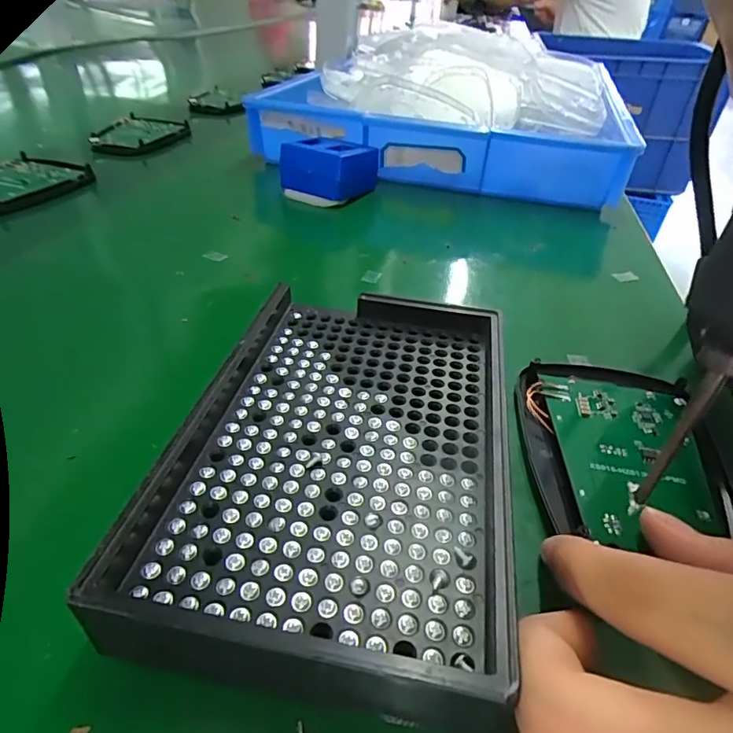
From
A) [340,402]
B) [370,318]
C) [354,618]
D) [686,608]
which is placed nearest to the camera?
[686,608]

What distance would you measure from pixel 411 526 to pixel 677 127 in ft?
5.811

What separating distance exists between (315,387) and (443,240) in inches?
9.99

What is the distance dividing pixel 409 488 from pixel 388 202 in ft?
0.957

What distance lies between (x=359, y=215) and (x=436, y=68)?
0.158 m

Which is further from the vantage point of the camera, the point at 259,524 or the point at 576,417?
the point at 576,417

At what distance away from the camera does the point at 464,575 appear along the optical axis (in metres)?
0.118

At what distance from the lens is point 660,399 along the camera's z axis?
0.185m

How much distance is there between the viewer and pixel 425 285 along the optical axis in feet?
1.340

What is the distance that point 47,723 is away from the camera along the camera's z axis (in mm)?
104

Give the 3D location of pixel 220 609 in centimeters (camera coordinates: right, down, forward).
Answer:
(-3.2, 5.3, 11.0)

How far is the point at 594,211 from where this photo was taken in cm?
35.7

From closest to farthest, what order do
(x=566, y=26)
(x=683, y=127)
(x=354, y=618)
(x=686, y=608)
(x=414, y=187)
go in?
(x=686, y=608)
(x=354, y=618)
(x=414, y=187)
(x=683, y=127)
(x=566, y=26)

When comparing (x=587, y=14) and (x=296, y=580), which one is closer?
(x=296, y=580)

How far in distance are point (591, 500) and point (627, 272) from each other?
180 mm

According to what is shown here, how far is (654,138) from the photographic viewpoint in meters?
1.496

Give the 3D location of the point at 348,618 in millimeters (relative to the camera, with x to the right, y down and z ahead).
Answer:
(-4, 55, 110)

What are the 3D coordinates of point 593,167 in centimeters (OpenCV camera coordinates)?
(15.1, -13.3, 33.3)

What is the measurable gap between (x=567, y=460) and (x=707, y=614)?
76 millimetres

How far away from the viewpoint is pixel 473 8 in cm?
216.0

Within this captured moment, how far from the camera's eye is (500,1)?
6.560 feet

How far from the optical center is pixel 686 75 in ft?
4.734

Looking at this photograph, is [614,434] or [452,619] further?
[614,434]
